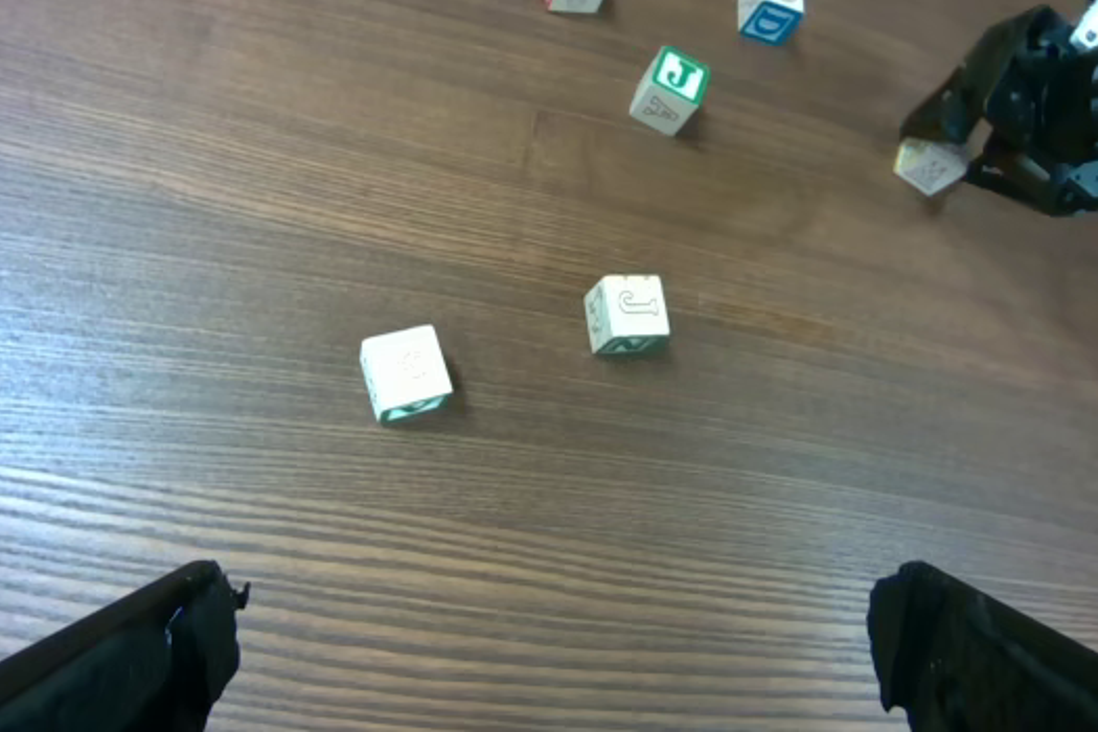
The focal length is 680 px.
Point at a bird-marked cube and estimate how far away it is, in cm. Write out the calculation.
Location: (670, 95)
Endpoints: (654, 125), (689, 56)
Size in the image = sqrt((689 - 654)**2 + (125 - 56)**2) = 77 px
Real size ~ 4.0 cm
Depth = focal length * real size / size in the image = 680 * 4.0 / 77 = 35.3 cm
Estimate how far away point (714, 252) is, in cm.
37.7
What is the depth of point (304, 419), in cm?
28.5
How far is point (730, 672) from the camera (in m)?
0.312
